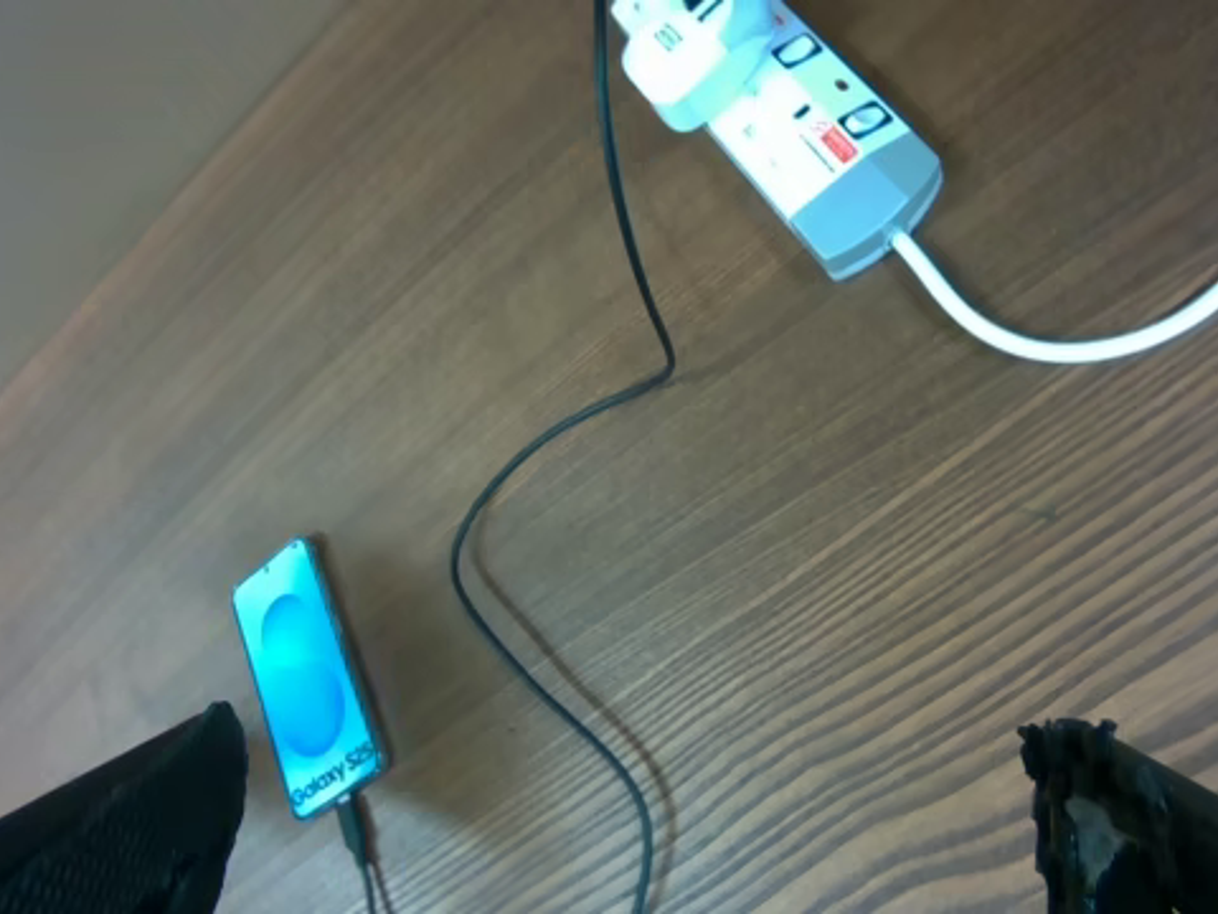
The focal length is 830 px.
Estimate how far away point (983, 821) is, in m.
0.312
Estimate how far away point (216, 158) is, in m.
0.611
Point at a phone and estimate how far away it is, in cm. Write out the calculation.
Pixel: (308, 684)
Opposite edges: (264, 564), (344, 794)
Apparent size = √((344 − 264)² + (794 − 564)²) = 244 px
Real size ≈ 14.3 cm
Depth = focal length × real size / apparent size = 830 × 14.3 / 244 = 48.6 cm
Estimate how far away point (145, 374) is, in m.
0.592
